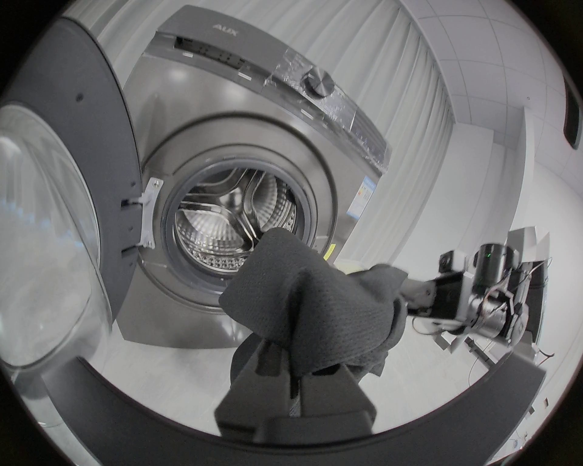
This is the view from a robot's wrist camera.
Operator: depth check: the point at [417, 343] beyond the point at [243, 116]? (Y/N)
Robot: Y
Operator: Which is the closer of the two, the point at [163, 155] or the point at [255, 187]?
Robot: The point at [163, 155]
Operator: What's the z-distance of the point at [168, 109] from the camera?
Robot: 16 cm
